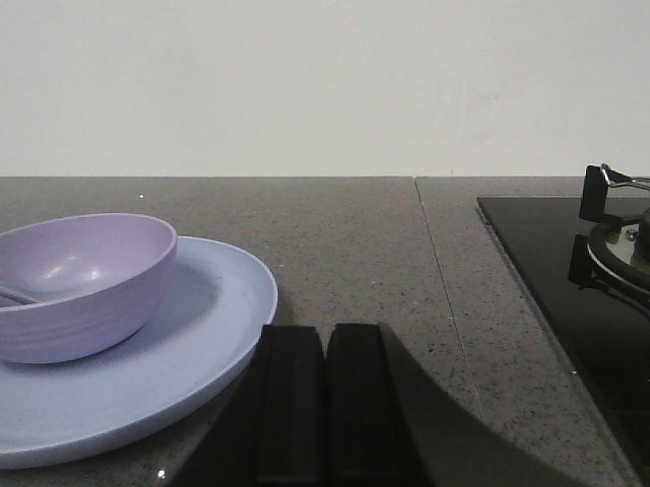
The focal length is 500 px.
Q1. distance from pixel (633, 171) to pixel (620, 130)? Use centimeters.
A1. Just about 5.8 centimeters.

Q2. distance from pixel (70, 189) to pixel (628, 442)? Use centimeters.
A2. Just about 64.1 centimeters.

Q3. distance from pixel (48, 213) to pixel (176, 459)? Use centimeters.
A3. Just about 42.4 centimeters.

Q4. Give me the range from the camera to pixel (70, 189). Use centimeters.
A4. 64.7 centimeters.

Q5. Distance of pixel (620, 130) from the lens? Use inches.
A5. 24.3 inches.

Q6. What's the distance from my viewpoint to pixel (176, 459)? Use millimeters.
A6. 235 millimeters.

